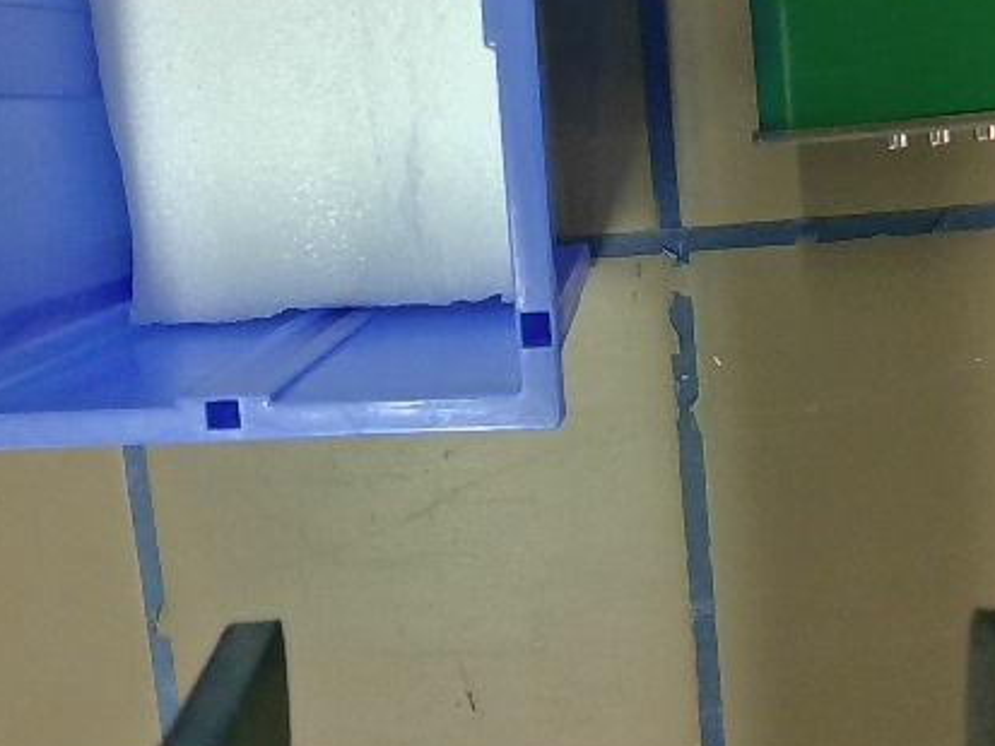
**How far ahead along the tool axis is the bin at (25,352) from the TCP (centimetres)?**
approx. 22.0 cm

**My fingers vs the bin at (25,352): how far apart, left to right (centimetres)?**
left by 18.7 cm

